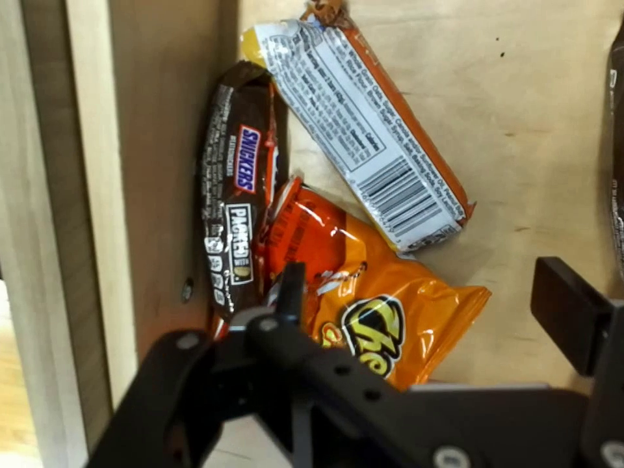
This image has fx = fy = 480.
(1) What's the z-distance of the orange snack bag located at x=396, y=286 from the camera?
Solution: The camera is 21.7 centimetres from the orange snack bag located at x=396, y=286.
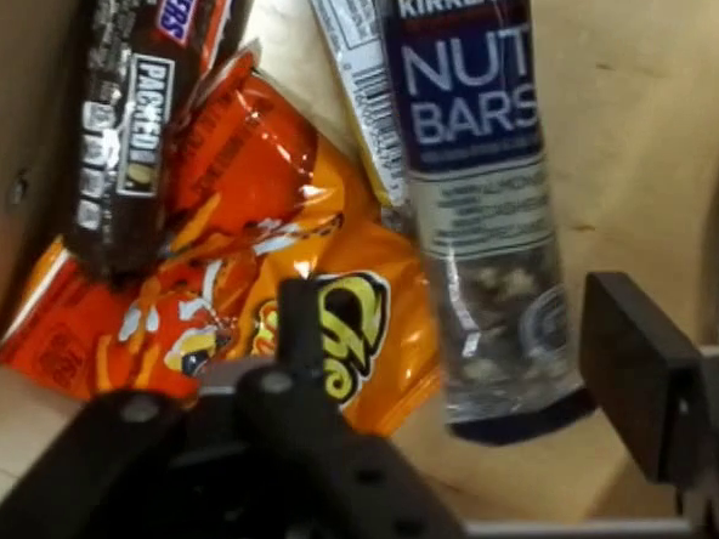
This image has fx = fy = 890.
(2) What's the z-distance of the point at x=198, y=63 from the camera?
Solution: The camera is 23.4 centimetres from the point at x=198, y=63.
